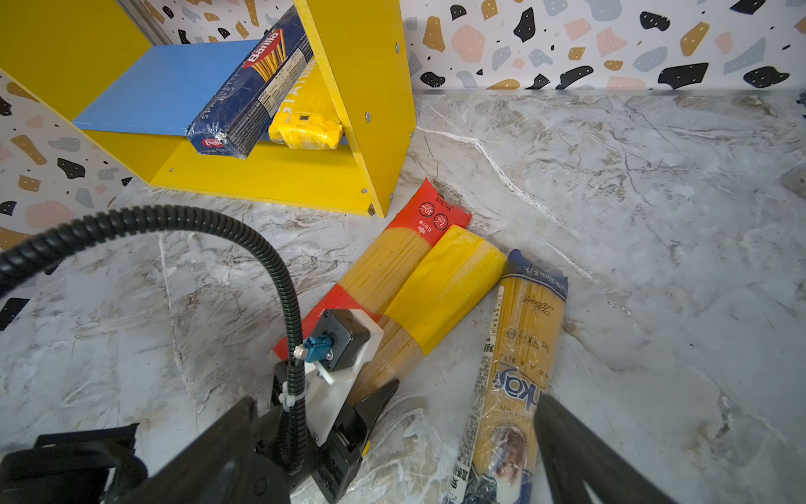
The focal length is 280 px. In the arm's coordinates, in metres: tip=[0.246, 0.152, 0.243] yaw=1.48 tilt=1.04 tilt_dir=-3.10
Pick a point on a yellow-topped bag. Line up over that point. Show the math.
Yellow-topped bag: pixel (306, 127)
Going straight down, the gripper lands at: (443, 428)
Offset right in the picture ≈ -0.099 m
Offset up in the picture ≈ 0.236 m
Picture right, in the arm's axes = (cos(yaw), sin(yaw)) = (cos(1.48), sin(1.48)) = (0.091, 0.996)
Picture up, in the arm's axes = (-sin(yaw), cos(yaw)) = (-0.996, 0.091)
Move = offset right · picture right + offset up · picture up = -0.099 · (0.091, 0.996) + 0.236 · (-0.996, 0.091) = (-0.244, -0.077) m
New position = tip + move = (0.246, 0.152) + (-0.244, -0.077) = (0.002, 0.075) m
Length of the move = √((-0.244)² + (-0.077)²) = 0.256 m
Lined up to begin with (within 0.02 m)? 0.256 ≥ 0.02, so no
